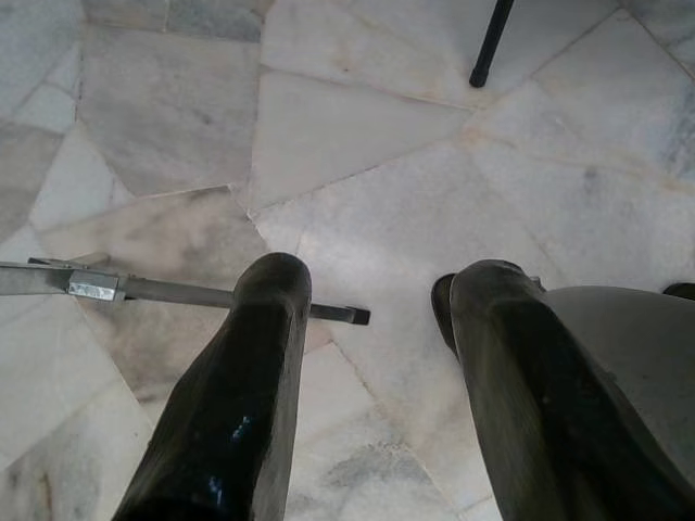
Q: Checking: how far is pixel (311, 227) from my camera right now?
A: Around 62 centimetres
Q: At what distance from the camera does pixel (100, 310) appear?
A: Around 64 centimetres
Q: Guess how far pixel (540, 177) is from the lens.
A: Around 60 centimetres
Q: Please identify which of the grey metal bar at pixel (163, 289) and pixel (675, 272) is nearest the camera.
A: The grey metal bar at pixel (163, 289)
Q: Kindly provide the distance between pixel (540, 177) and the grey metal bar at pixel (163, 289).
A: Around 50 centimetres
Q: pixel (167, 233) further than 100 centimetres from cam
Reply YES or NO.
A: NO
